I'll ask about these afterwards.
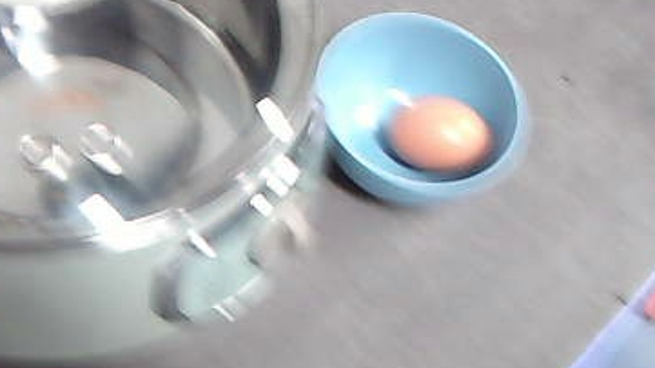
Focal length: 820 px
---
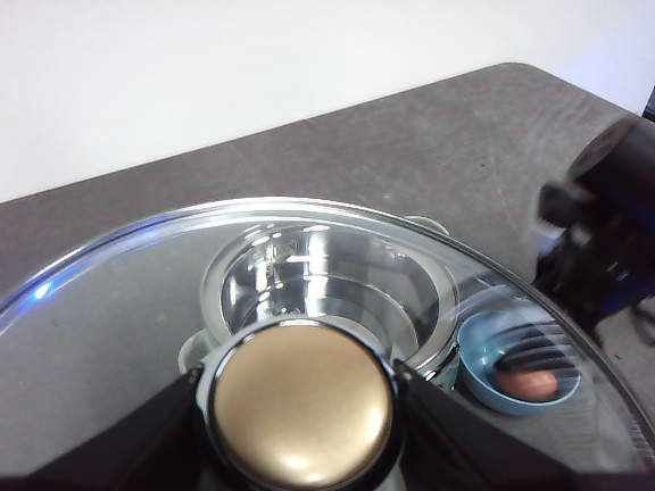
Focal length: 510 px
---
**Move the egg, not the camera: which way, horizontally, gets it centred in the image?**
left

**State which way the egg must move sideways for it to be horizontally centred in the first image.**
left

